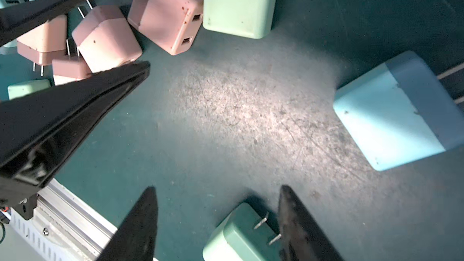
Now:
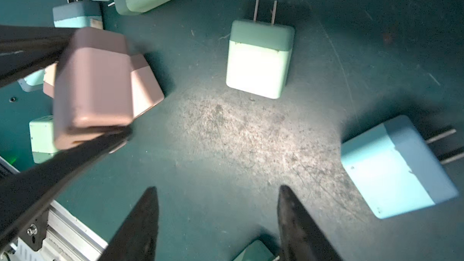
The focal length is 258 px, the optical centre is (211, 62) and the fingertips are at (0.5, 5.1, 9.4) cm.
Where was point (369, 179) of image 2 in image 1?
[366, 125]
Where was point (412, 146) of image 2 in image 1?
[419, 82]
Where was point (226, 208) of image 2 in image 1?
[211, 169]
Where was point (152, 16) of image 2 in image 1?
out of view
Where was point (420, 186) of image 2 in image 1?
[428, 130]
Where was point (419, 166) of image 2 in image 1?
[428, 108]
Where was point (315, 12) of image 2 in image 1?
out of view
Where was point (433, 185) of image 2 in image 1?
[444, 129]
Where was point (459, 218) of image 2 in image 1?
out of view
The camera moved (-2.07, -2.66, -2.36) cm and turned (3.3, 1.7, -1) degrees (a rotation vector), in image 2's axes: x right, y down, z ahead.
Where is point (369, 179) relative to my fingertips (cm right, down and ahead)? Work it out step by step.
Same point in image 1: (366, 125)
Lens distortion: small, but non-square pixels can throw off triangulation
Depth ≈ 15.4 cm
Right of the camera ≈ 9.5 cm
Down from the camera ≈ 6.5 cm
From the fingertips = (right, down, depth) - fingertips = (9.5, 6.5, 15.4) - (0.5, 5.1, 9.4) = (9.0, 1.4, 6.0) cm
Would the fingertips close on that exact spot? no
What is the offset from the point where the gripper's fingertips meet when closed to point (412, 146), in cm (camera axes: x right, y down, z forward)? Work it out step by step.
Same point in image 1: (419, 82)
Lens distortion: small, but non-square pixels can throw off triangulation
Depth ≈ 14.3 cm
Right of the camera ≈ 11.2 cm
Down from the camera ≈ 4.4 cm
From the fingertips = (right, down, depth) - fingertips = (11.2, 4.4, 14.3) - (0.5, 5.1, 9.4) = (10.7, -0.7, 4.9) cm
Would the fingertips close on that exact spot? no
